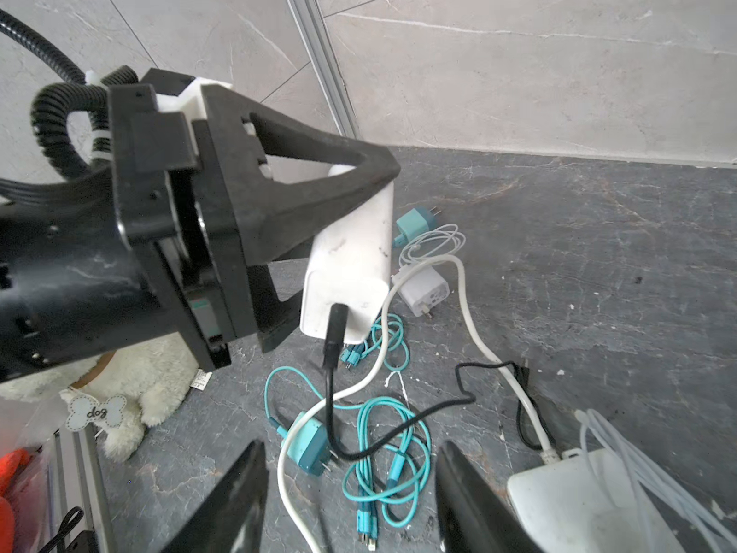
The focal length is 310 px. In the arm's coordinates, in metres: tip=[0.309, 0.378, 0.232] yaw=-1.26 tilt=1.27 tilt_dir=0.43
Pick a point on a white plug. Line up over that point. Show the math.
White plug: pixel (424, 291)
Going straight down, the gripper lands at: (457, 546)
Error right in the image ≈ 0.014 m, after correcting for the viewing angle (in raw pixels, the point is left of the landing spot)
Error up in the image ≈ 0.212 m
Image right, in the arm's axes = (cos(yaw), sin(yaw)) = (cos(-1.26), sin(-1.26)) = (0.306, -0.952)
Image up, in the arm's axes = (-sin(yaw), cos(yaw)) = (0.952, 0.306)
Move = error right × image right + error up × image up = 0.014 × (0.306, -0.952) + 0.212 × (0.952, 0.306) = (0.206, 0.052) m
Goal = tip + move = (0.309, 0.378) + (0.206, 0.052) = (0.515, 0.430) m
Distance to move = √(0.206² + 0.052²) = 0.212 m
Lined up to begin with (within 0.02 m)? 0.212 ≥ 0.02, so no
